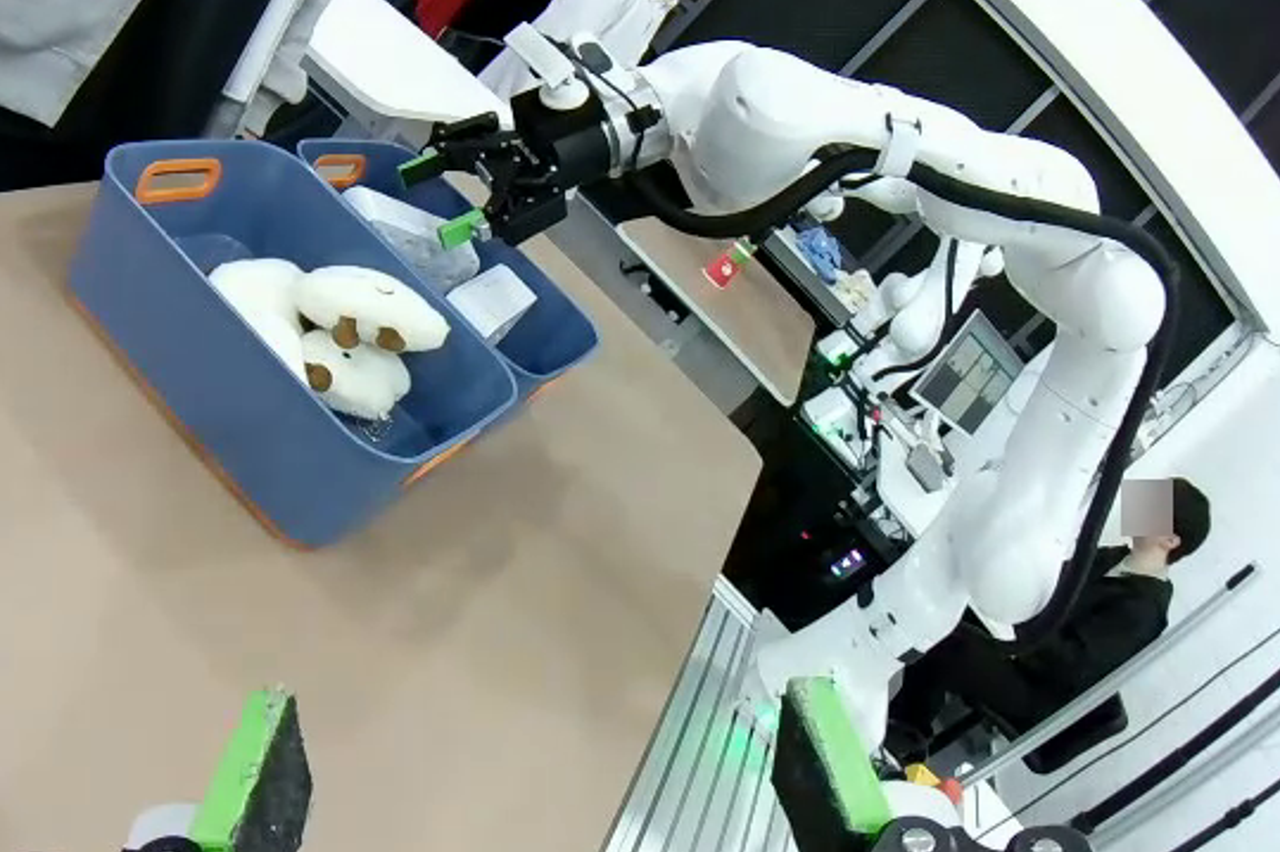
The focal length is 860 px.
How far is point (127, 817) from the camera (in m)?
0.314
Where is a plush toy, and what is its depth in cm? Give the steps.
Position in the image: (364, 307)
Edges: (296, 302), (443, 316)
Apparent size = √((443 − 296)² + (316 − 302)²) = 148 px
Physical size ≈ 9.9 cm
Distance = focal length × physical size ÷ apparent size = 860 × 9.9 ÷ 148 = 57.5 cm
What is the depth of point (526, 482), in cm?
70.8
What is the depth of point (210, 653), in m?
0.400
